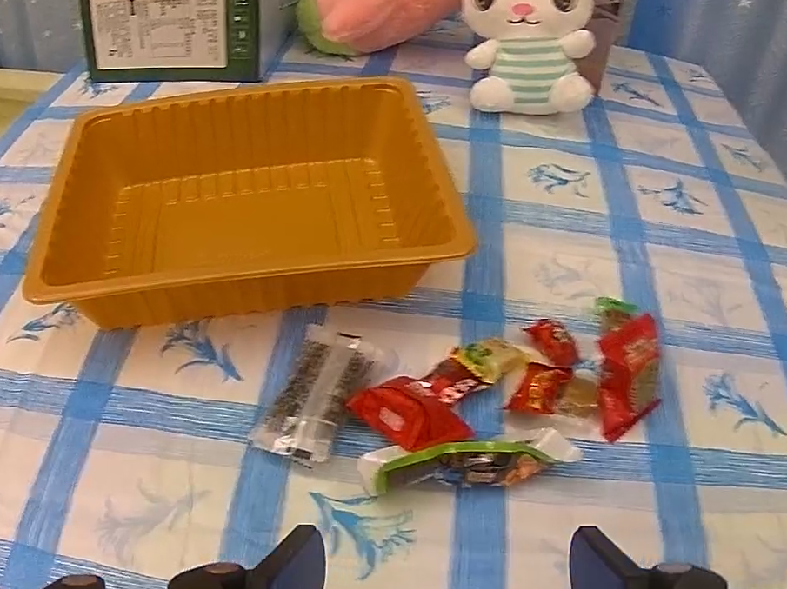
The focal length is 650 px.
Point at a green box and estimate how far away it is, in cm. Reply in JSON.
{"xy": [188, 6], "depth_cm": 52.1}
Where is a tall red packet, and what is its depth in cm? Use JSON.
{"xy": [630, 368], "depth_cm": 35.3}
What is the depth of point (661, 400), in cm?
40.0
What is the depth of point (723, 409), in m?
0.404
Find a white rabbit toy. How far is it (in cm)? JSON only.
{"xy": [535, 30], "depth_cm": 53.3}
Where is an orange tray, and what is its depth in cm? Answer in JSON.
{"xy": [247, 215], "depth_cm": 45.9}
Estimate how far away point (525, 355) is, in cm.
39.8
